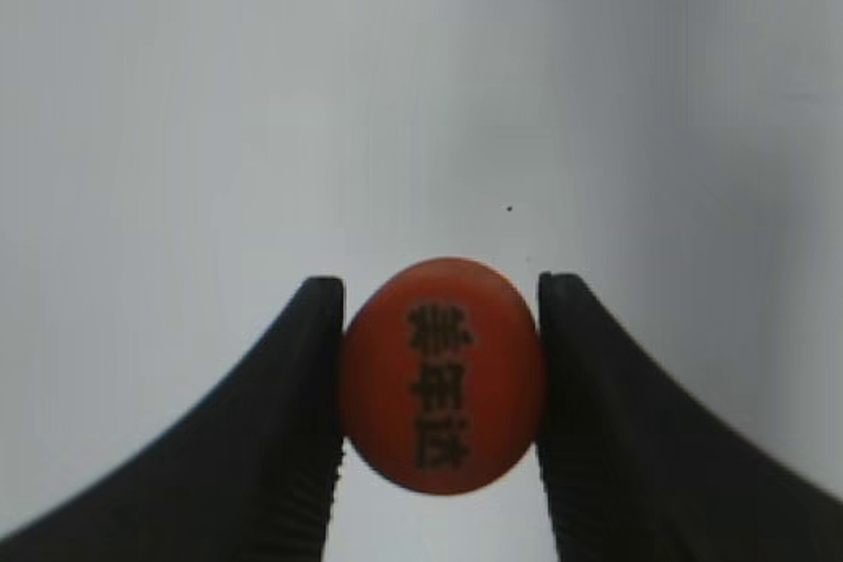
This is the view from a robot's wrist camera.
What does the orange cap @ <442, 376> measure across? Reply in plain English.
It's about 0.026 metres across.

